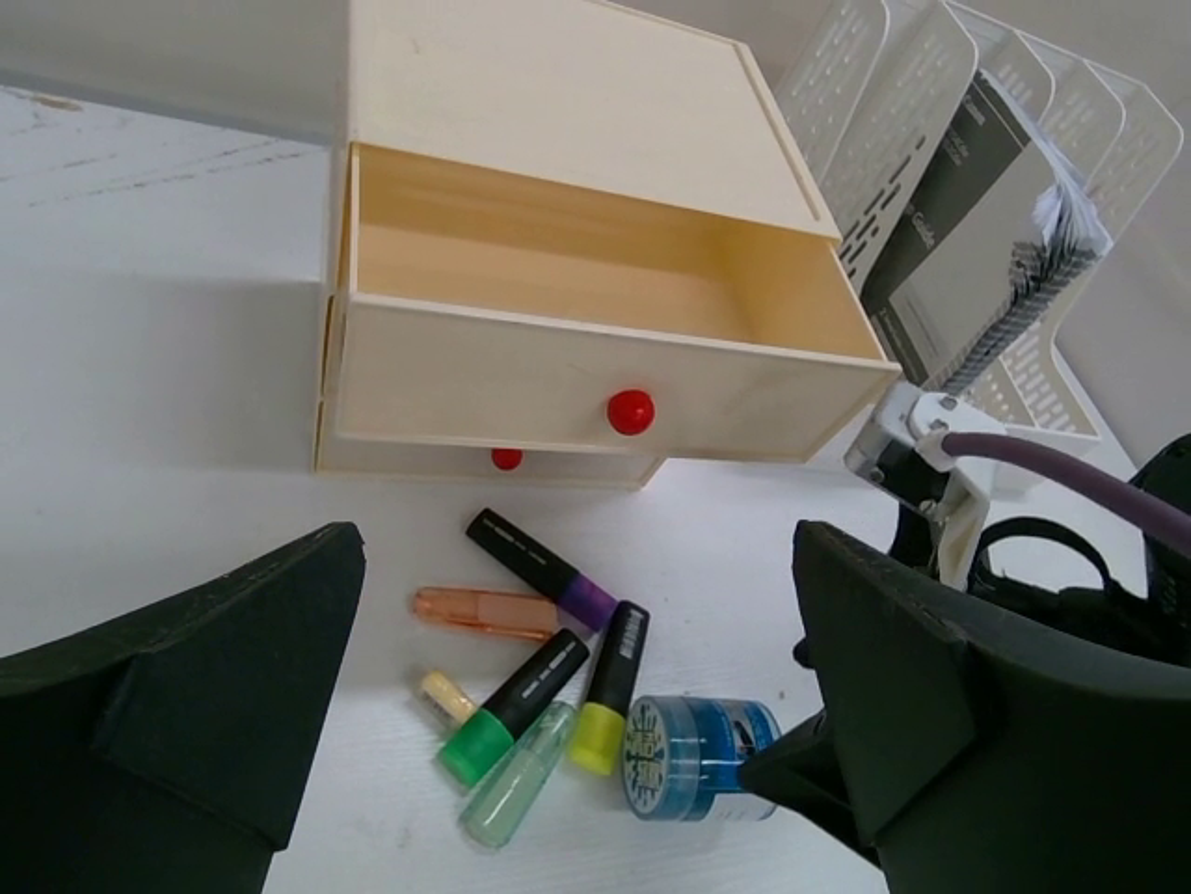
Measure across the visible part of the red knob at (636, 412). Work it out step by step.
Physical size ~ 1.8 cm
Edge pixels: (607, 412), (654, 412)
Size in the image = 654 - 607 = 47 px
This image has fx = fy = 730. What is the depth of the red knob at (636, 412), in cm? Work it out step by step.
Depth = focal length * physical size / size in the image = 730 * 1.8 / 47 = 28.0 cm
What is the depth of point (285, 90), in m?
0.596
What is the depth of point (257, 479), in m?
0.432
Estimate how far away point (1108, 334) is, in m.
0.844
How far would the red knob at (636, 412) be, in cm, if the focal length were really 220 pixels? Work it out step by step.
Depth = focal length * physical size / size in the image = 220 * 1.8 / 47 = 8.4 cm
